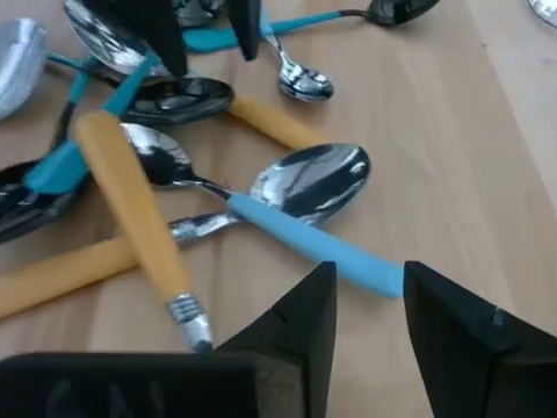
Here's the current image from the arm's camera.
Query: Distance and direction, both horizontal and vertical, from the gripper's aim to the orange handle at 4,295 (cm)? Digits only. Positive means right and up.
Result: (-13.6, -2.5)
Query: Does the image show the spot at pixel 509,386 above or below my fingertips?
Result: below
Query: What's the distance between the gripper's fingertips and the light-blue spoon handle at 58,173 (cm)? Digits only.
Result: 14.3
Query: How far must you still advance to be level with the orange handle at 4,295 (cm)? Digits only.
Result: 2.6
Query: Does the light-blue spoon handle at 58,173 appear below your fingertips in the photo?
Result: no
